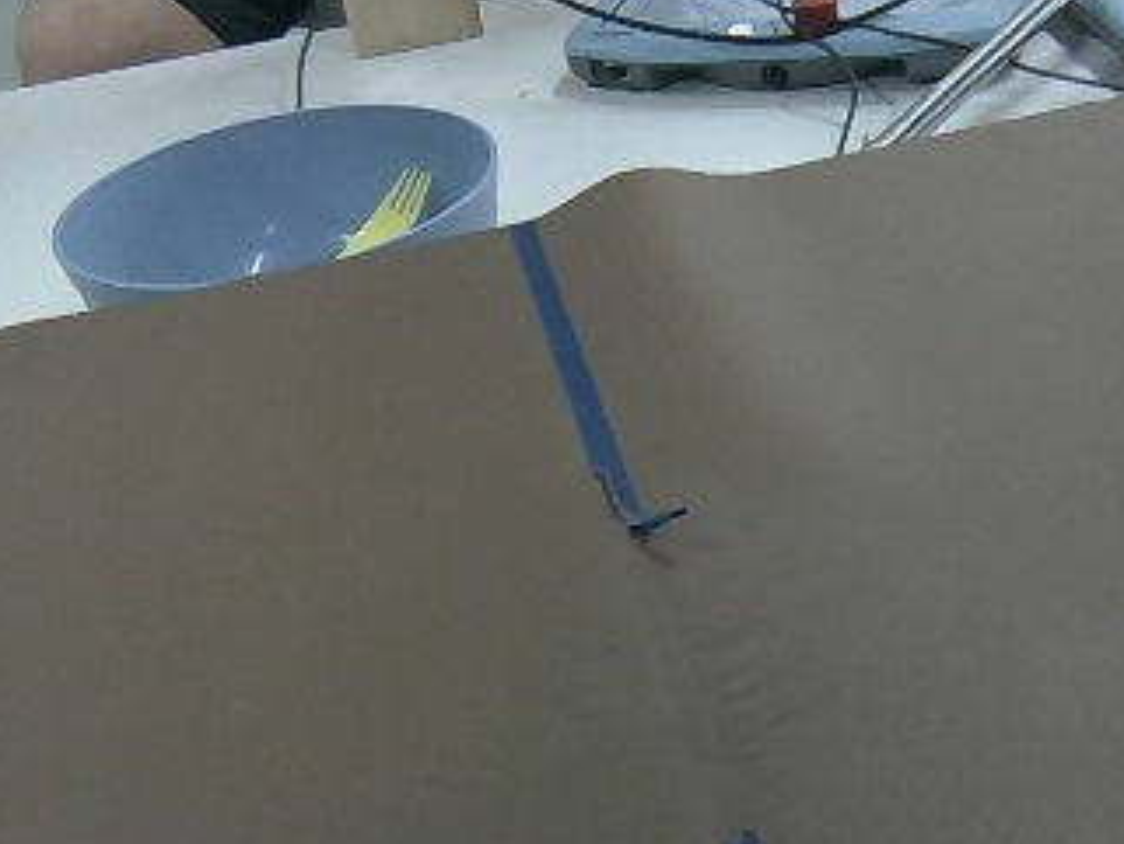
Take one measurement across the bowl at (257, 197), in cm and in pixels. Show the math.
Real size ≈ 19.7 cm
Edges: (52, 242), (490, 148)
Size in the image = √((490 - 52)² + (242 - 148)²) = 448 px
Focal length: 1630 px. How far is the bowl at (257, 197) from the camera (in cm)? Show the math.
Depth = focal length · real size / size in the image = 1630 · 19.7 / 448 = 71.7 cm
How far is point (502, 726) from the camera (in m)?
0.40
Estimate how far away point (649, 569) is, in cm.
44.9
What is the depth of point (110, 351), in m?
0.60
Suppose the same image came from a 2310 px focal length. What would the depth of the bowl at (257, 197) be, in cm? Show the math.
Depth = focal length · real size / size in the image = 2310 · 19.7 / 448 = 101.6 cm
